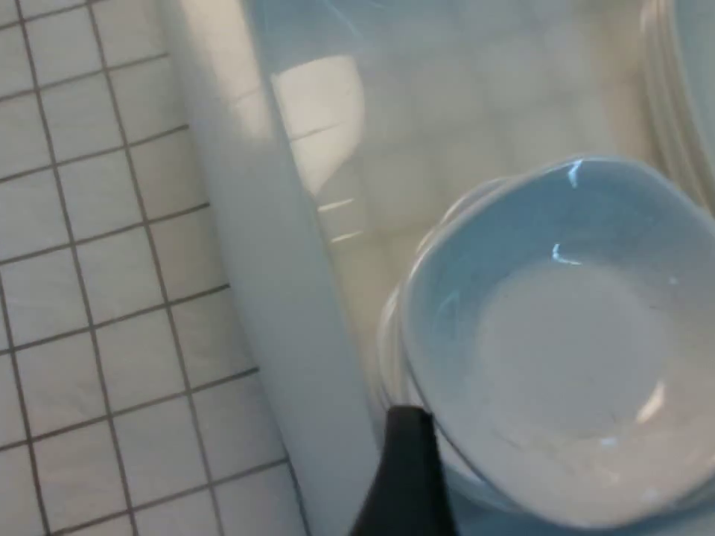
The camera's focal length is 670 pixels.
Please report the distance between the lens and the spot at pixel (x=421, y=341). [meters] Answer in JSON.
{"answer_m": 0.266}
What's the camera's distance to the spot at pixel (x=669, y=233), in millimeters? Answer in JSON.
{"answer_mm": 265}
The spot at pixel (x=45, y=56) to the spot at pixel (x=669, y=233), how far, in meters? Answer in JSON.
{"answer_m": 0.341}
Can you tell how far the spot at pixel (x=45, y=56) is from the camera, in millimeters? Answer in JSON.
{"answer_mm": 388}
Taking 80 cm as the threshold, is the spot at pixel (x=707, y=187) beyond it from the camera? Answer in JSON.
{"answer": false}
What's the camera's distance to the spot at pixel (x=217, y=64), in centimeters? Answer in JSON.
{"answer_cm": 22.9}
